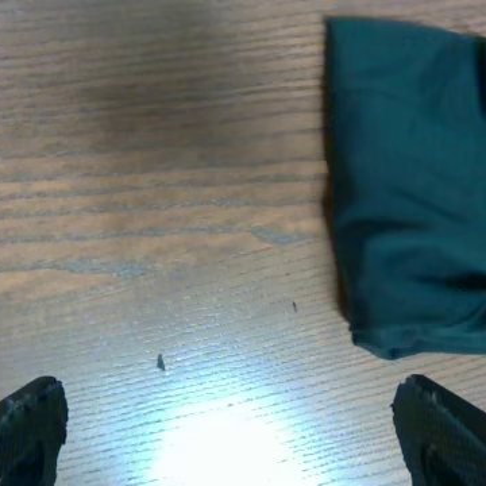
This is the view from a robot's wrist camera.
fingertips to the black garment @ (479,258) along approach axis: 15.0 centimetres
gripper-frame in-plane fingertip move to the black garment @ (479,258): 14.1 centimetres right, 4.5 centimetres down
